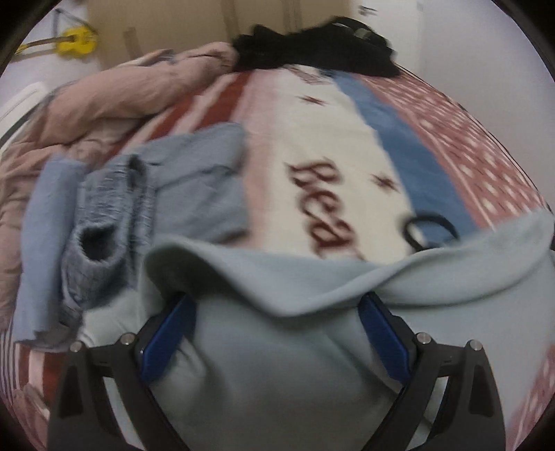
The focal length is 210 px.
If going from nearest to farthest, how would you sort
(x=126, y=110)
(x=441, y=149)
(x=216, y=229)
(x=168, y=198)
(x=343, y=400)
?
(x=343, y=400)
(x=216, y=229)
(x=168, y=198)
(x=441, y=149)
(x=126, y=110)

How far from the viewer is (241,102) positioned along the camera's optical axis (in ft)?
1.176

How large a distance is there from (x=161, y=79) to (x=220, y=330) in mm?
620

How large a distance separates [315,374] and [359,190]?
0.160m

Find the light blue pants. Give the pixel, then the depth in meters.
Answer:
(277, 347), 0.103 meters

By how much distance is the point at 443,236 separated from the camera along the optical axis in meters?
0.147

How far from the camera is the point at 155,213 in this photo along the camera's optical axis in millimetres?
180

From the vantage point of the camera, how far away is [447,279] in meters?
0.111

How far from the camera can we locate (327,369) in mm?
96

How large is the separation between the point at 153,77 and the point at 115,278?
0.559m

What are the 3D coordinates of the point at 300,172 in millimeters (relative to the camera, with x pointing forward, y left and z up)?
(209, -25, 62)

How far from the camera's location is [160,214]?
0.178 metres

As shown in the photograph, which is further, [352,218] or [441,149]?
[441,149]

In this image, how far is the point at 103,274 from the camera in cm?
11.4

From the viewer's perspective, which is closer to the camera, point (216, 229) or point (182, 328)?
point (182, 328)

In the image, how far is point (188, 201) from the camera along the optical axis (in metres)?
0.176

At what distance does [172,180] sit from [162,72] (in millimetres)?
500

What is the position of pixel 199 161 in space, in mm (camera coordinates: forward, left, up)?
(192, 75, 71)
